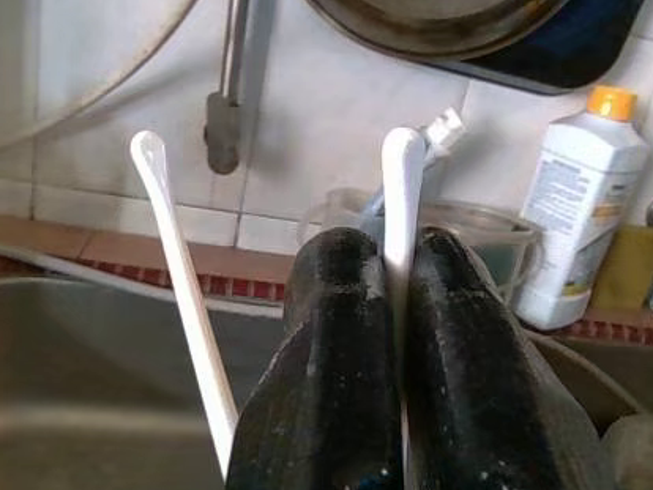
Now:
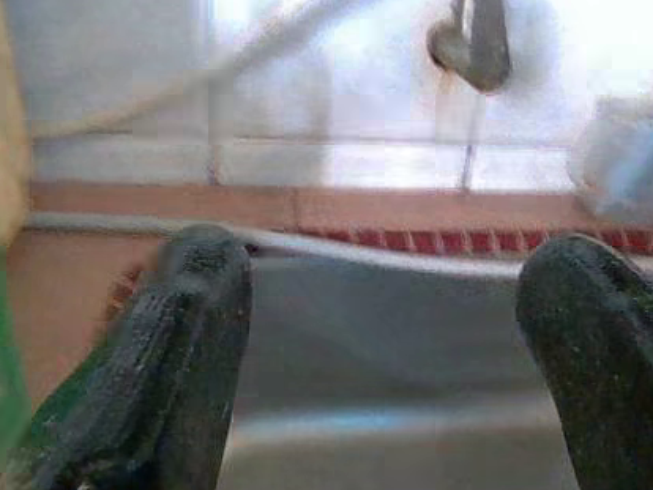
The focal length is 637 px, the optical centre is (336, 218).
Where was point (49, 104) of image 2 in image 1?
out of view
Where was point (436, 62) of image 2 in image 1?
[208, 149]
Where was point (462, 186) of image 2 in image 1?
[232, 245]
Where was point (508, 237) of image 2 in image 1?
[241, 284]
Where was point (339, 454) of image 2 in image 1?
[92, 442]
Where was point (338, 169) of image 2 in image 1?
[133, 219]
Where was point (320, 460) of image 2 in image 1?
[75, 444]
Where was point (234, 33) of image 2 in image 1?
[52, 109]
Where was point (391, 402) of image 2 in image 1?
[145, 407]
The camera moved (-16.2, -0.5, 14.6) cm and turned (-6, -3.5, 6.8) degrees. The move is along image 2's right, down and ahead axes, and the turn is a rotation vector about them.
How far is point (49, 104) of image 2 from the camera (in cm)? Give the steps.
Match in image 1: out of view, so can't triangulate
Estimated depth ≈ 41.9 cm
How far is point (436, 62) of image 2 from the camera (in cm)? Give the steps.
Match in image 1: (208, 149)
Lens distortion: small
With the camera's turn undone = (208, 149) rotated by (6, 3.5, -6.8) degrees = (235, 95)
Parallax in x = 235 − 436 = -201 px
Pixels from centre = 235 − 336 = -101 px
Depth = (focal length × move right − pixels from centre × move ahead) ÷ parallax = (637 × (-16.2) − (-101) × 14.6) ÷ (-201) = (-10319.4 − (-1474.6)) ÷ (-201) = -8844.8 ÷ (-201) = 44.0 cm
